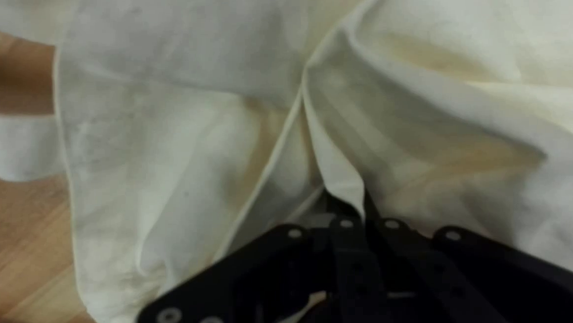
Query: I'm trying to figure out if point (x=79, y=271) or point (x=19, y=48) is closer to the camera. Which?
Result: point (x=19, y=48)
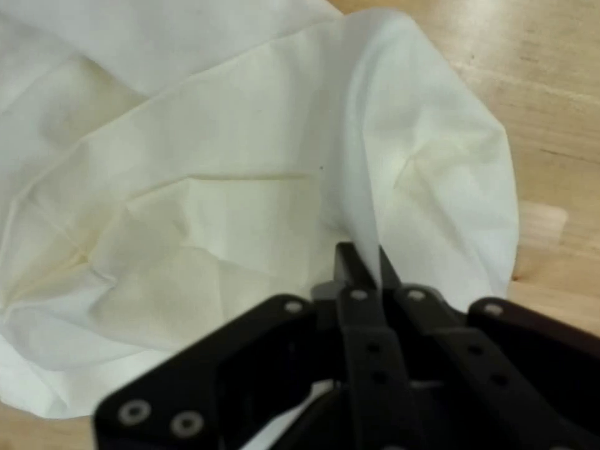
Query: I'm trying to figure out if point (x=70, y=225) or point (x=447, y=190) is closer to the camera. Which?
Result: point (x=447, y=190)
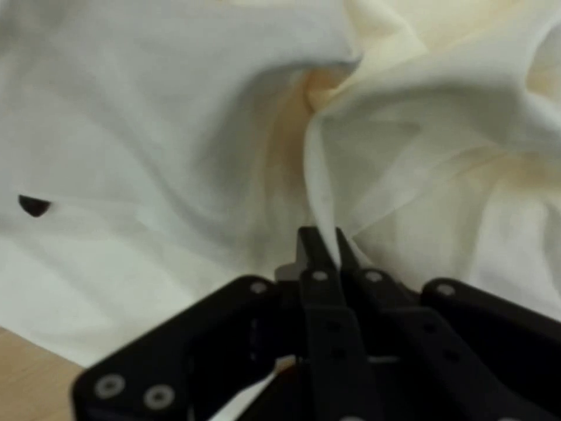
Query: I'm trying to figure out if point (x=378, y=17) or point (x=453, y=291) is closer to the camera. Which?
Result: point (x=453, y=291)
